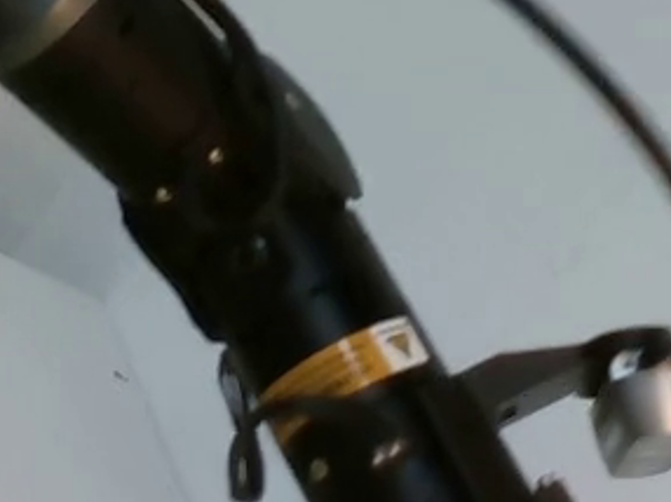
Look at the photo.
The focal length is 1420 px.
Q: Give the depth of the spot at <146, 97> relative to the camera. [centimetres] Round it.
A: 40
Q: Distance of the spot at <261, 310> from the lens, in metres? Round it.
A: 0.40
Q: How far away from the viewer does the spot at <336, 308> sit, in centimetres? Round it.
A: 40
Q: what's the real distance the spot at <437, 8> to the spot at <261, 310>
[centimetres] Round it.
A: 82
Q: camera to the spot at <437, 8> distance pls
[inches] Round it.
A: 47
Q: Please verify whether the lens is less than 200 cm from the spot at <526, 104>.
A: yes
